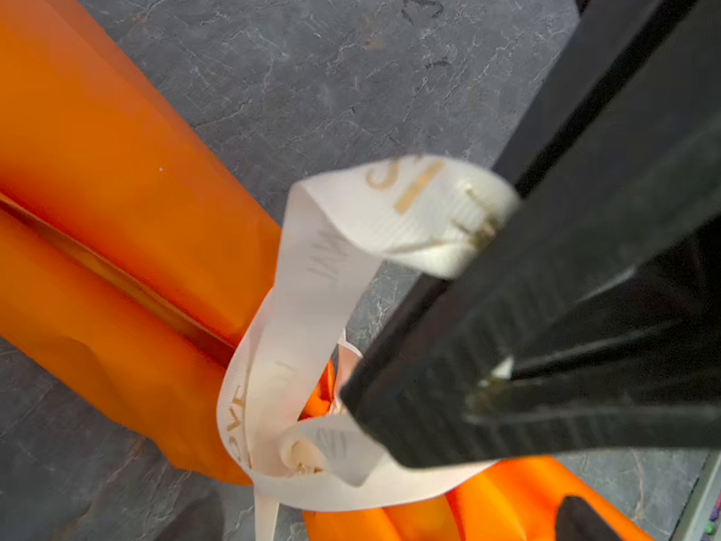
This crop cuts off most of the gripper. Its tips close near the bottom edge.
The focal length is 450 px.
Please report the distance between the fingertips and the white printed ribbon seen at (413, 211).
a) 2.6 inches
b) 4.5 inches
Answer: a
